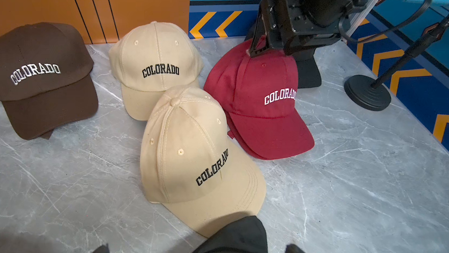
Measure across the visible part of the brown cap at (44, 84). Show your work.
Real size ≈ 18.4 cm
Endpoints: (22, 26), (60, 125)
Apparent size = √((60 − 22)² + (125 − 26)²) = 106 px
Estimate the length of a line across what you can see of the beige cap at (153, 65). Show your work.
Real size ≈ 18.2 cm
Endpoints: (121, 86), (190, 42)
Apparent size = √((190 − 121)² + (86 − 42)²) = 82 px
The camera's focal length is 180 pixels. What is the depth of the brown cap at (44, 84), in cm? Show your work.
Depth = focal length × real size / apparent size = 180 × 18.4 / 106 = 31.2 cm
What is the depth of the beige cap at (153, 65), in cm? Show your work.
Depth = focal length × real size / apparent size = 180 × 18.2 / 82 = 40.0 cm
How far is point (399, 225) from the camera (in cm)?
33.6
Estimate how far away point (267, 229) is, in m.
0.310
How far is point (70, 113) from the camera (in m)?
0.340
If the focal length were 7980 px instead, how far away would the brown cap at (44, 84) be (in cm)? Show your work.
Depth = focal length × real size / apparent size = 7980 × 18.4 / 106 = 1385.2 cm
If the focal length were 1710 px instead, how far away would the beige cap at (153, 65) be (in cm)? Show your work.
Depth = focal length × real size / apparent size = 1710 × 18.2 / 82 = 379.5 cm
